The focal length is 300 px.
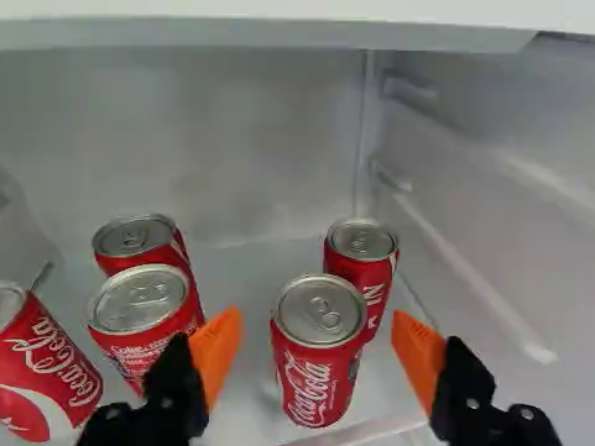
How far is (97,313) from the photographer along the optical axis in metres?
0.16

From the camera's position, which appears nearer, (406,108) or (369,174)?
(406,108)

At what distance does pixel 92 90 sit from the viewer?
30.5 cm

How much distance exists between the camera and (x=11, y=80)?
28.8 centimetres

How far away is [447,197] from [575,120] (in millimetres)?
104

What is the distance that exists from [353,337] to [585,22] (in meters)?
0.14

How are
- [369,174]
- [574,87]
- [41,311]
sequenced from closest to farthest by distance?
1. [574,87]
2. [41,311]
3. [369,174]

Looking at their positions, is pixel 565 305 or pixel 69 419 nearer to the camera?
pixel 565 305

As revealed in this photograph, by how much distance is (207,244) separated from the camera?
0.39 meters

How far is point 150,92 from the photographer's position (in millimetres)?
314

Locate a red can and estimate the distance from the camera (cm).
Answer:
(313,374), 15.1 cm

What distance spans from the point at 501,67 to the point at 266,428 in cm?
29.1

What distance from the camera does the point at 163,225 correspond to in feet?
0.76

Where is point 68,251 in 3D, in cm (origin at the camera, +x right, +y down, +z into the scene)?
(-26.4, 3.5, 35.9)

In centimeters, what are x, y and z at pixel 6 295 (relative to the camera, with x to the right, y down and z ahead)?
(-16.6, 4.2, 17.4)

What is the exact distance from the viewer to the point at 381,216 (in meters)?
0.36

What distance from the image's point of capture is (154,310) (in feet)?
0.53

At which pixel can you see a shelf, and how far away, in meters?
(248, 279), 0.342 meters

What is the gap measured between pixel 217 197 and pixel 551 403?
36.0 cm
